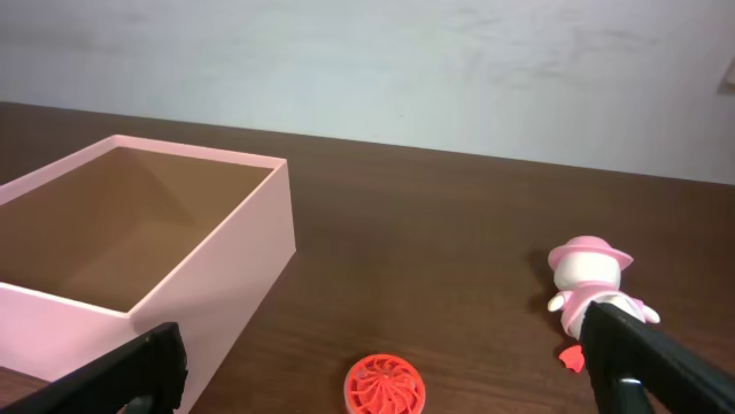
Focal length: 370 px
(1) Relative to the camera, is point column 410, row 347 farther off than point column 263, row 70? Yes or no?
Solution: No.
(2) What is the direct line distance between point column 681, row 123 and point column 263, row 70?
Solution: 629 mm.
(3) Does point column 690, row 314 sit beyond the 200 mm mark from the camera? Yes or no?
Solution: Yes.
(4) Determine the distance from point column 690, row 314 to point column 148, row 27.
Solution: 812 mm.
